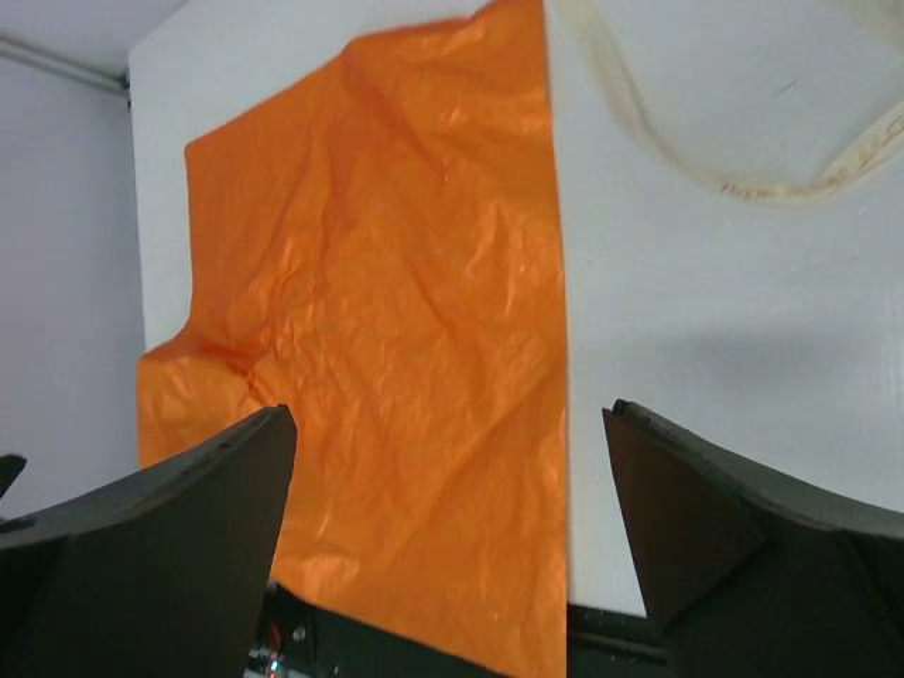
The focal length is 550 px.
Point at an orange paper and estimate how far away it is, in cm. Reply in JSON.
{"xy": [375, 211], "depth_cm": 52.1}
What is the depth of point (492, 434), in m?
0.462
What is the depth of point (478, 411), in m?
0.470
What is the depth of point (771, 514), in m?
0.073
